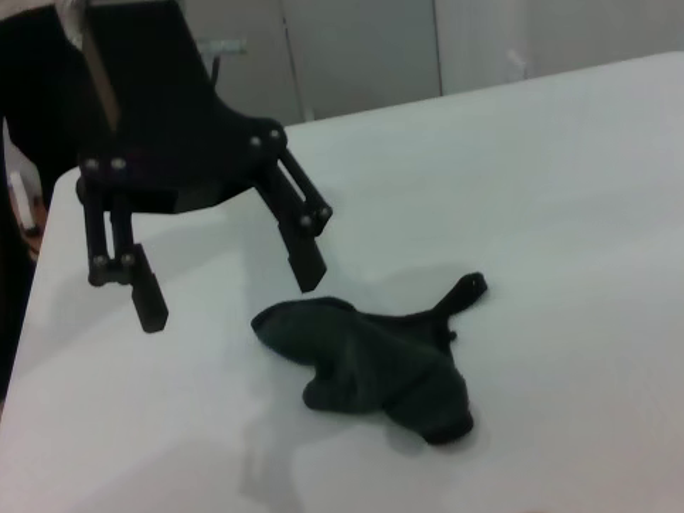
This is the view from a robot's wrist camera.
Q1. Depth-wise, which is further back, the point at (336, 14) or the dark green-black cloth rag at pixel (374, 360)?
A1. The point at (336, 14).

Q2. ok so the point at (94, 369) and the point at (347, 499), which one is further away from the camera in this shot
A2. The point at (94, 369).

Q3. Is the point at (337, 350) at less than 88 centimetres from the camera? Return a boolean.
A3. True

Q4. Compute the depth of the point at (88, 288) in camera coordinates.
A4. Around 57.4 centimetres.

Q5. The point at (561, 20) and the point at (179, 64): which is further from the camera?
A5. The point at (561, 20).

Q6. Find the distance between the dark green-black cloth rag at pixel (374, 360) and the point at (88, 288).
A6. Around 23.7 centimetres.

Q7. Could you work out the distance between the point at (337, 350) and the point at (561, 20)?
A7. Around 104.1 centimetres.

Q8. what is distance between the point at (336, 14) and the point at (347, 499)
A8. Around 151.0 centimetres.

